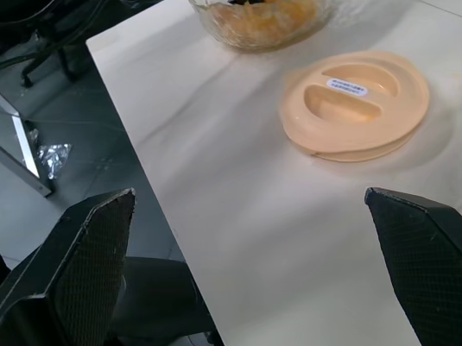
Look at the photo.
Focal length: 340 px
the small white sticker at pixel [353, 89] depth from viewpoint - 30.0 cm
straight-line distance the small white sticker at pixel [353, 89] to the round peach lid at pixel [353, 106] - 1.6 cm
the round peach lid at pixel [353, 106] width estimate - 12.6 cm
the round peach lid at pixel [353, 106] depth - 29.9 cm
